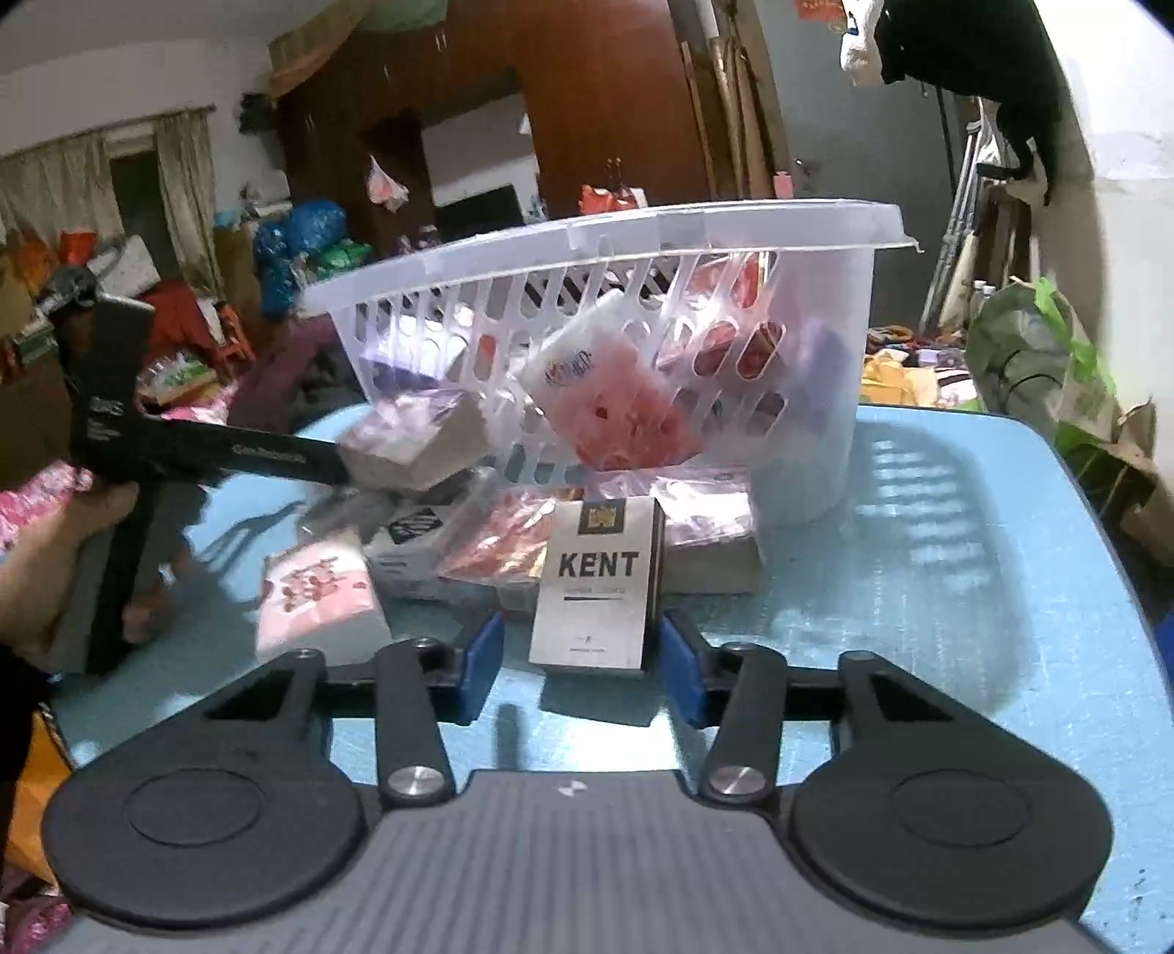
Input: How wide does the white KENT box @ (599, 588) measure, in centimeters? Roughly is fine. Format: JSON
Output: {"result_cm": 3}
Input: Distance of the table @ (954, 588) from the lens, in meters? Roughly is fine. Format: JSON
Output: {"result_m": 0.17}
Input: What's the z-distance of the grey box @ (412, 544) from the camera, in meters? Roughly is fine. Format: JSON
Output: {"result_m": 0.20}
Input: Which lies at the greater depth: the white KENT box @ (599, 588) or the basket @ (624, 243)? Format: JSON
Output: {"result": "basket"}
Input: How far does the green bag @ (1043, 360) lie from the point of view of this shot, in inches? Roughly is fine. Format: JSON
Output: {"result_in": 24}
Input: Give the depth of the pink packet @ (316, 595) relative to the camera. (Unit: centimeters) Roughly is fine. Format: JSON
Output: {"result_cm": 17}
